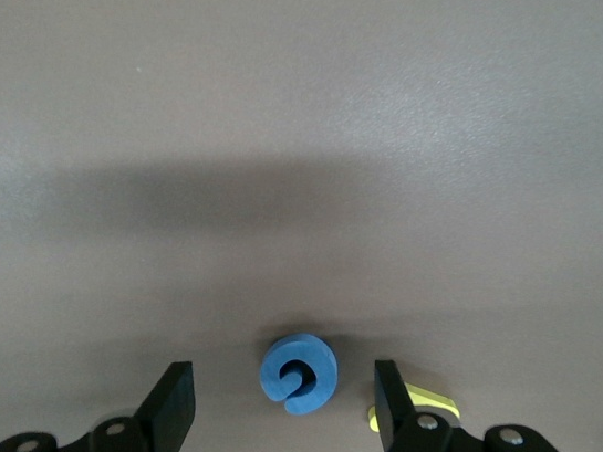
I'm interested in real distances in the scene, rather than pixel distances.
Query: Could you work out the distance between the spot at pixel (307, 342) and the spot at pixel (138, 239)?
Result: 0.081m
Query: At what distance from the camera does the spot at pixel (157, 240) appear?
Result: 0.178m
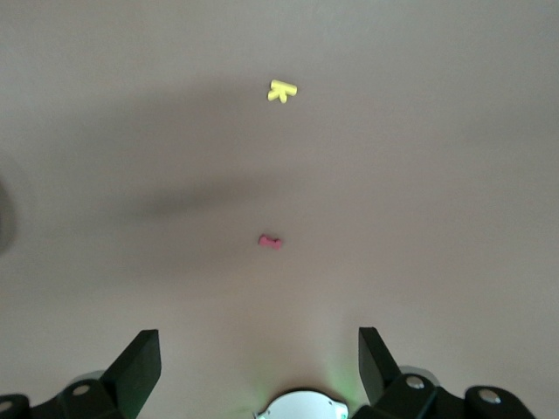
Query: Could you work out the distance between the spot at pixel (483, 377) and the spot at pixel (518, 298)?
Result: 0.205m
Query: At what distance from the camera does the spot at pixel (380, 130) appear?
Result: 0.456m
